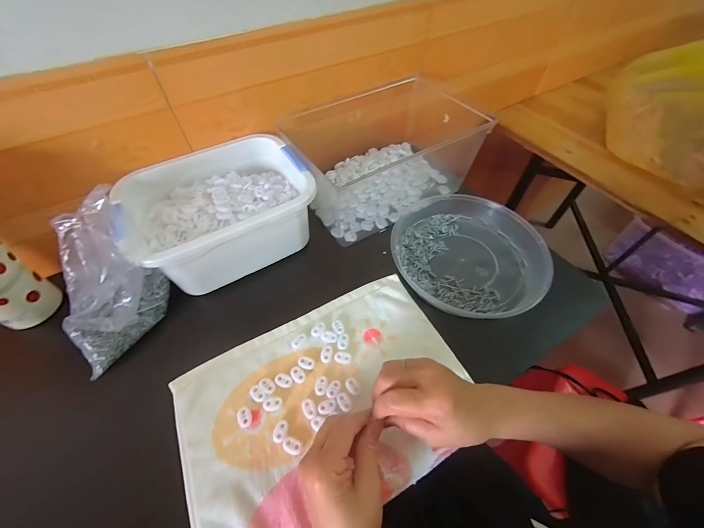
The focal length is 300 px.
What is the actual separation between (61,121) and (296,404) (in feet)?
1.508

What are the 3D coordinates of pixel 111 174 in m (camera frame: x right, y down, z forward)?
(-0.365, -0.137, 0.452)

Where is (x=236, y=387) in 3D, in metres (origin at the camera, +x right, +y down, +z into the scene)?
(-0.143, 0.153, 0.368)

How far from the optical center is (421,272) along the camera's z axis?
470 millimetres

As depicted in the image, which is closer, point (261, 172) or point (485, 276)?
point (485, 276)

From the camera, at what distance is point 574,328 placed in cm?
126.6

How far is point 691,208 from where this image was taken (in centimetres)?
58.4

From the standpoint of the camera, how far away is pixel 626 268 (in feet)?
4.473

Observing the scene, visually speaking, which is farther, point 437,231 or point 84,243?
point 437,231

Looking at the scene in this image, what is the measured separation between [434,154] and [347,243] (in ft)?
0.909

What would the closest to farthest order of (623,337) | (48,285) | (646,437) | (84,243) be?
(646,437) → (84,243) → (48,285) → (623,337)

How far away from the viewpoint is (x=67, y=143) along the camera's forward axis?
1.299ft

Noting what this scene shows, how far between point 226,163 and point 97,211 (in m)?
0.198

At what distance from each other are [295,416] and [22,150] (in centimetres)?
47.3

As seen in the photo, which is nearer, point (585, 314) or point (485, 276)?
point (485, 276)

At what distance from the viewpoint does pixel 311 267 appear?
520 millimetres

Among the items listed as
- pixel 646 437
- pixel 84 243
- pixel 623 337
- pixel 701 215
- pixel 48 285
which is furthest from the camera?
pixel 623 337

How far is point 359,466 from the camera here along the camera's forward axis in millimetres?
266

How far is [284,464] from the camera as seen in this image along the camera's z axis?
0.324 metres

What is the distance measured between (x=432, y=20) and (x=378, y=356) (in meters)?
0.586

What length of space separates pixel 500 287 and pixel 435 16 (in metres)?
0.490

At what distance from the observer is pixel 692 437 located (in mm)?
280

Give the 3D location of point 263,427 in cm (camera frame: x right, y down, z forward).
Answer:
(-10.1, 18.8, 34.2)
